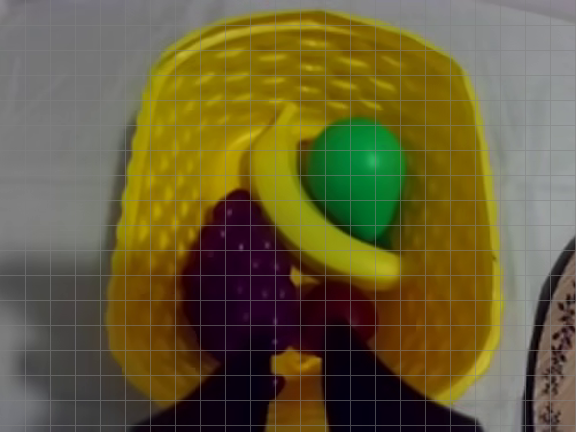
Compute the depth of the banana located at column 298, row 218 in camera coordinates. 29.2 centimeters
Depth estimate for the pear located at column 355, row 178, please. 28.6 centimeters
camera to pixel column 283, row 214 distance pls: 29.4 centimeters
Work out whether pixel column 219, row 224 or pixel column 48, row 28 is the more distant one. pixel column 48, row 28
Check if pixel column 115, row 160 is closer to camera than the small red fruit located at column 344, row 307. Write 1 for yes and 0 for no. 0
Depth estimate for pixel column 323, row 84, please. 32.3 centimeters
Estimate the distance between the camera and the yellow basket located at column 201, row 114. 30.2 centimeters
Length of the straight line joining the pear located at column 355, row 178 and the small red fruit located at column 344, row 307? 8.3 centimeters
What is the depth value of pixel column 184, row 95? 27.5 centimeters
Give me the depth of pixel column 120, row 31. 39.5 centimeters
